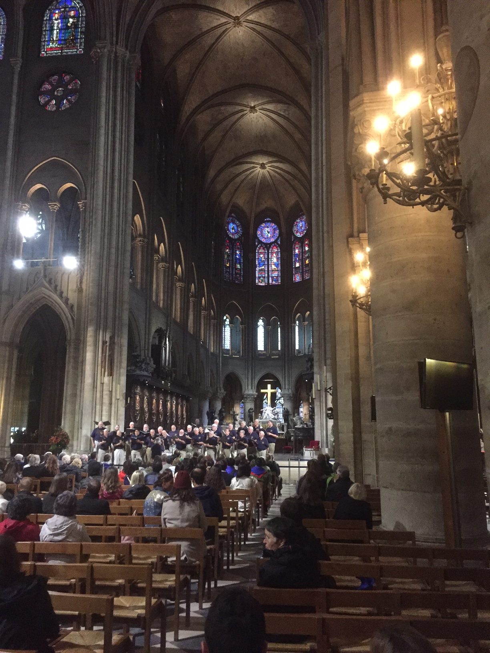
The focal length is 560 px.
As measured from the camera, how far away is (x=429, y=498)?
5.67m

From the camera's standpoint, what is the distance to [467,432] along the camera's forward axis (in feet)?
19.0

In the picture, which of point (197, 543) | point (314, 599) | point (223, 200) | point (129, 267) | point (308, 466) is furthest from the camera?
point (223, 200)

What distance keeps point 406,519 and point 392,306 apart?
2248mm

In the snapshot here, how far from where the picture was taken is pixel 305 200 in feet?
137

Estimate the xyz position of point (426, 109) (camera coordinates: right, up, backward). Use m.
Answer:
(1.82, 2.17, -5.64)

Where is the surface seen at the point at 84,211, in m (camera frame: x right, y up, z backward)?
(-6.09, 4.39, -21.44)

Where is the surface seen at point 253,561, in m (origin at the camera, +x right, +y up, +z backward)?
(0.10, -2.79, -6.70)

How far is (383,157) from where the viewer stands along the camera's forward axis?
4.86 meters

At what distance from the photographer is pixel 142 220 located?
1011 inches

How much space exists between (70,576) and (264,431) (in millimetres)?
16750

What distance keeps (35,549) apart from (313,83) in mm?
19888

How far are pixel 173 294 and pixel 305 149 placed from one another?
43.2 feet

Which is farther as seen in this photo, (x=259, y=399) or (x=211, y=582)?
(x=259, y=399)

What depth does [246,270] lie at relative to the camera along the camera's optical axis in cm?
4438

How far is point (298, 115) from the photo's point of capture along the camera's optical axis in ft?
111

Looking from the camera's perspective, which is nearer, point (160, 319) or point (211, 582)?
point (211, 582)

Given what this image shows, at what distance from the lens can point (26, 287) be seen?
20.9 meters

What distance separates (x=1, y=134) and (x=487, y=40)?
75.0ft

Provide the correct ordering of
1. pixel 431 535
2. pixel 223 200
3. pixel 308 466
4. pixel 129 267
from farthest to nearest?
pixel 223 200
pixel 129 267
pixel 308 466
pixel 431 535

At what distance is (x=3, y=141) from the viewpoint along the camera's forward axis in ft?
72.9

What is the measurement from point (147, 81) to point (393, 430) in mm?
25526

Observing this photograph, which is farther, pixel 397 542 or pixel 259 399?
pixel 259 399
